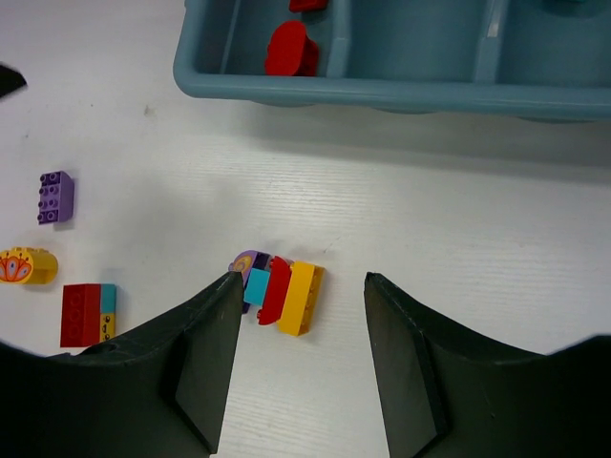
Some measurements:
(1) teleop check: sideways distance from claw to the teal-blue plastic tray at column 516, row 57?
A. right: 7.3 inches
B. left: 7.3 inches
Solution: A. right: 7.3 inches
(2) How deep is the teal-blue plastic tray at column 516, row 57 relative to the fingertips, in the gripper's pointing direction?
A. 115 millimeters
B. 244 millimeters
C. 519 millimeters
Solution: B. 244 millimeters
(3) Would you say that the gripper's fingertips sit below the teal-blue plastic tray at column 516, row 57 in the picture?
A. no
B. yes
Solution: B. yes
